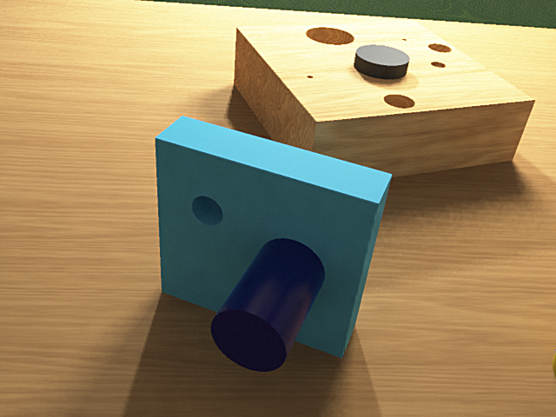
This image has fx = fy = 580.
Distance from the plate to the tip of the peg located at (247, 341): 51mm
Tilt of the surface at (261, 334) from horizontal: 90 degrees
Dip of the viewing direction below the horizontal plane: 36 degrees
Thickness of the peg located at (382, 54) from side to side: 44mm
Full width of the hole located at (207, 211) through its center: 17mm
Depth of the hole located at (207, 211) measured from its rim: 13mm
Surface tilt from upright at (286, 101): 0 degrees
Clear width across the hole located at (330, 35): 45mm
